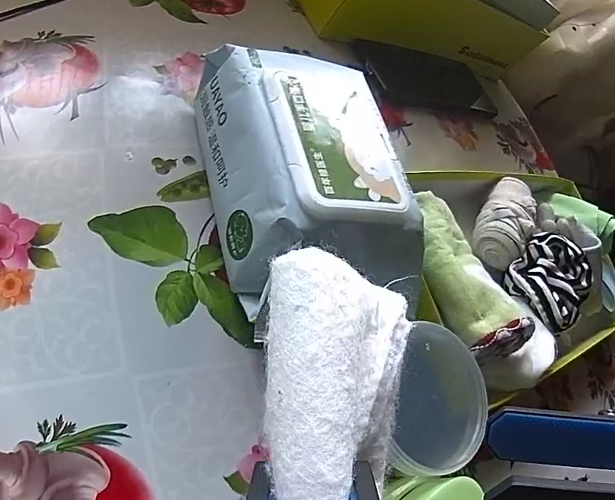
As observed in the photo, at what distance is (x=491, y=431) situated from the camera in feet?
0.471

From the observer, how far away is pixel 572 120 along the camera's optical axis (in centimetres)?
57.4

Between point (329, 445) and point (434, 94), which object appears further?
point (434, 94)

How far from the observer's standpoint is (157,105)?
0.274 meters

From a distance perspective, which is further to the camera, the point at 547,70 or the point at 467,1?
the point at 547,70

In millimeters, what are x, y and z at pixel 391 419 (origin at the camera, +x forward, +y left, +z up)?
(125, -24, -47)

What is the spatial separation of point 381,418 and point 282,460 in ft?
0.116

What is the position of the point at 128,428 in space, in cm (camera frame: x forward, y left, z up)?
(18.6, 8.0, -7.5)

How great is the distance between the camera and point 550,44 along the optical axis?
50.2 cm

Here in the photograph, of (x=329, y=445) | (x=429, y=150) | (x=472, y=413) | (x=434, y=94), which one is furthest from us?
(x=434, y=94)

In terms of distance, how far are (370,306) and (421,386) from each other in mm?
90

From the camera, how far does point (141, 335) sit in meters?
0.209

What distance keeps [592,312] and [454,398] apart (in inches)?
9.69

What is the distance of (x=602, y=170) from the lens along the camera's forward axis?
89.0 centimetres

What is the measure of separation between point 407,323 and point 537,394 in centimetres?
24.6

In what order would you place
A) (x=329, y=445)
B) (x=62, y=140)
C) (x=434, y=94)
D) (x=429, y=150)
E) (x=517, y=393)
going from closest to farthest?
(x=329, y=445)
(x=62, y=140)
(x=517, y=393)
(x=429, y=150)
(x=434, y=94)

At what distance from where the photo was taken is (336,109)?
0.242m

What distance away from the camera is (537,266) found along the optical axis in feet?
1.034

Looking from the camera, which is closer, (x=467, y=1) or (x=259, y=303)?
(x=259, y=303)

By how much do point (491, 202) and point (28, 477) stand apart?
0.340 metres

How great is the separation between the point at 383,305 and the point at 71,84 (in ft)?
0.784

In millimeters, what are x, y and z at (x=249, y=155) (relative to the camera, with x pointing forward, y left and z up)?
(223, 27, 46)

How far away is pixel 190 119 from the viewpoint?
0.280 meters
